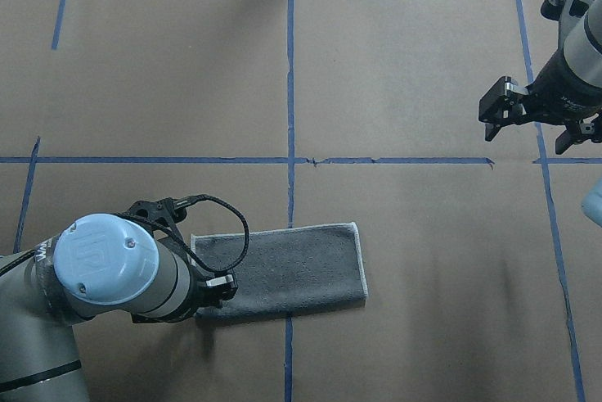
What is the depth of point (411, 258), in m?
0.839
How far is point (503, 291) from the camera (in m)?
0.826
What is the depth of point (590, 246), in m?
0.853
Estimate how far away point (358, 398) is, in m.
0.768
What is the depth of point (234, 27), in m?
0.984
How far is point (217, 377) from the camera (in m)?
0.782
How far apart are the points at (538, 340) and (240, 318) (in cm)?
41.8
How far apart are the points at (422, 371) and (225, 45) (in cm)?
61.8
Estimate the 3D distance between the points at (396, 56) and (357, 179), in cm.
24.3
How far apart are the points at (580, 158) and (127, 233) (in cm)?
73.0
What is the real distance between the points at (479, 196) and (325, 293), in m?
0.290
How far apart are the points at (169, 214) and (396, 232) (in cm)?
35.6
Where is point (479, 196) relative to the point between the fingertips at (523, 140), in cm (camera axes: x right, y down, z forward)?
-1.0, 6.3, 14.9
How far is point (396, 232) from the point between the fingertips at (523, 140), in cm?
22.2
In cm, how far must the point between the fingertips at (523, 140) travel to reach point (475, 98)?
22.8
